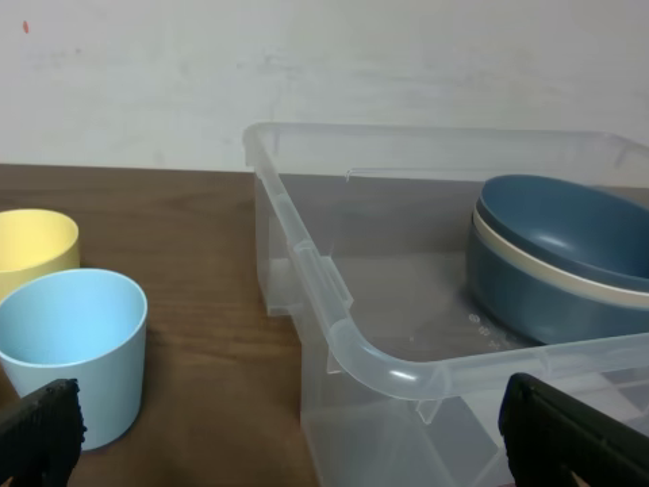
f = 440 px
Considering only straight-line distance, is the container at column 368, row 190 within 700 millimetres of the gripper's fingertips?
Yes.

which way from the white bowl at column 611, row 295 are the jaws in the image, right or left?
Left.

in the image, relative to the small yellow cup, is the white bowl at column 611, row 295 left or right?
Right.

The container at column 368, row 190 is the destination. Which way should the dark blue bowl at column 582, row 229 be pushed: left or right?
Left.

